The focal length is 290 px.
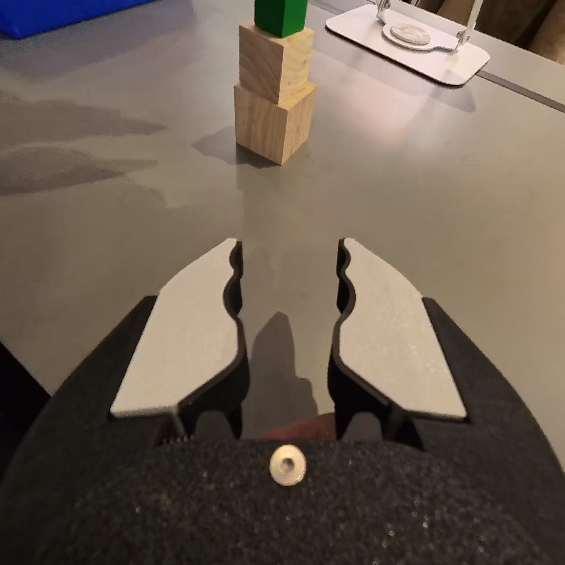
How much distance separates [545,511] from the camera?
0.160ft

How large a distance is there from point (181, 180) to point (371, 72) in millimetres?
303

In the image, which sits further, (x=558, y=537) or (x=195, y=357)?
(x=195, y=357)

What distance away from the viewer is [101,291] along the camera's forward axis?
0.598 feet

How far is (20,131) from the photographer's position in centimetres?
24.0

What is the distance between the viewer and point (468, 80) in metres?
0.37

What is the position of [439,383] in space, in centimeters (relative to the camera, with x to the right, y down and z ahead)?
(3.6, 2.3, 6.7)

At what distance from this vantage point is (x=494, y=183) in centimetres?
27.5

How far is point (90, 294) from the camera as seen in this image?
0.18 meters

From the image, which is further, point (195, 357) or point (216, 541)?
point (195, 357)

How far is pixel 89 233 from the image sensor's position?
7.90 inches

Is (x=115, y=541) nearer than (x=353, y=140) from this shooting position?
Yes

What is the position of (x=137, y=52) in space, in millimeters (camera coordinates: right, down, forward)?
(-164, -262, 319)

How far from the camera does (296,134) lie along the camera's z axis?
246mm

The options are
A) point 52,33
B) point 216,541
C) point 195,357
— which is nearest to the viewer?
point 216,541

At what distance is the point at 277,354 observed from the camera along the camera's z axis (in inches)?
6.89

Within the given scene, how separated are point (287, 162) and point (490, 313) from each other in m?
0.20

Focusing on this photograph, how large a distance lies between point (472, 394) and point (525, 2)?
169.4cm

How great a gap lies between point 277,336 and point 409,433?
4.77 inches

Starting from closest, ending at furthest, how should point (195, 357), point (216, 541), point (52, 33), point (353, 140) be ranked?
point (216, 541) < point (195, 357) < point (353, 140) < point (52, 33)

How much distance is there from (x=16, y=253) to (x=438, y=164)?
350 mm

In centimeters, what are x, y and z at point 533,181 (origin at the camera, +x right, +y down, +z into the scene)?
(25.6, -10.5, 28.3)

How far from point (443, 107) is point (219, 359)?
41.0 cm
